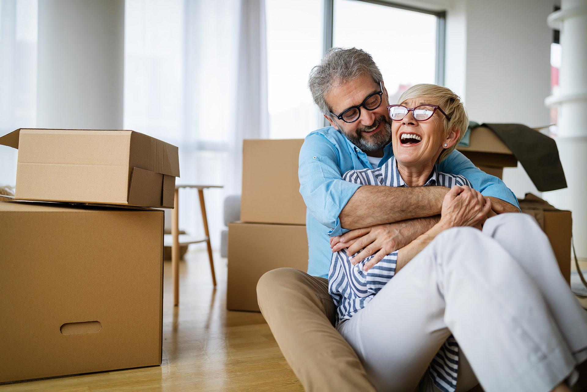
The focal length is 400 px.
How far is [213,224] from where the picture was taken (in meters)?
3.92

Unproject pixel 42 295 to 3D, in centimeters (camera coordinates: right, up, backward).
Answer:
(-63, -25, -100)

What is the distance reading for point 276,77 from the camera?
13.4 ft

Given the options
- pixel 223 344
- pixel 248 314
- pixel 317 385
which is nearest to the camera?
pixel 317 385

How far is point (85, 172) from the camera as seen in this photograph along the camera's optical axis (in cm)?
101

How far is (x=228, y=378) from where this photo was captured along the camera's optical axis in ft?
3.52

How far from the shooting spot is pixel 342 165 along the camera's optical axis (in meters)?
1.20

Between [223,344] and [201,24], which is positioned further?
[201,24]

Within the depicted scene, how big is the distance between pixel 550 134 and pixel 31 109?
5623 mm

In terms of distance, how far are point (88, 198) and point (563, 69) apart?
4093 mm

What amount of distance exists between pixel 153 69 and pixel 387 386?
141 inches

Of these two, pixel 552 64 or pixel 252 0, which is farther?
pixel 552 64

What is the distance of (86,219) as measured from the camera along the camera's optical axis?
1034 millimetres

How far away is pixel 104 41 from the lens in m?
2.17

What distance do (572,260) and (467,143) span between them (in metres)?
2.14

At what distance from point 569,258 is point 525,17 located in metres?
3.88

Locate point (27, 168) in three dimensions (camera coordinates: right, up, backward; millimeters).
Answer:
(-674, 69, -1018)

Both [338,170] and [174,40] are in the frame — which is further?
[174,40]

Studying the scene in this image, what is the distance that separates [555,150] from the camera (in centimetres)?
179

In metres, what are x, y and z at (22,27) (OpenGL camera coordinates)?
(-2.14, 1.33, -3.16)

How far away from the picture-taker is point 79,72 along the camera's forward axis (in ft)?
7.00

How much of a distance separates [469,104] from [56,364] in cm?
447

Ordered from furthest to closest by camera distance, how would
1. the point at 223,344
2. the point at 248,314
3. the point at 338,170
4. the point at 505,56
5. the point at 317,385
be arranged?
the point at 505,56 > the point at 248,314 > the point at 223,344 > the point at 338,170 > the point at 317,385
